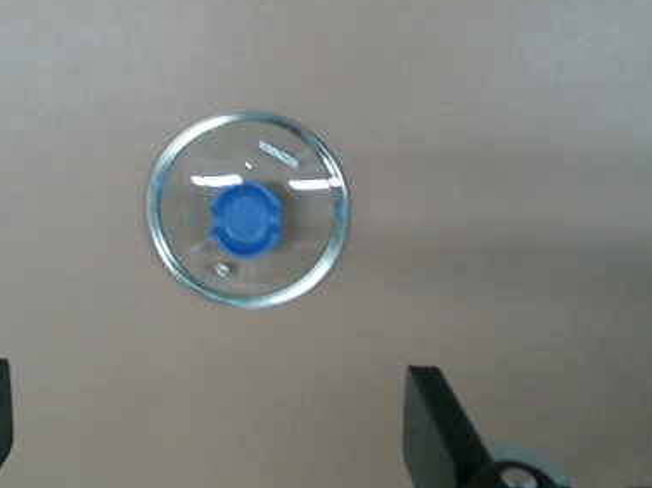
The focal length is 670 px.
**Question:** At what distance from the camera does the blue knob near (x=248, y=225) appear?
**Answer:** 53.0 centimetres

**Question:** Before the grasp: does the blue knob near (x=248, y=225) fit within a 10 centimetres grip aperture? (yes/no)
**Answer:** yes

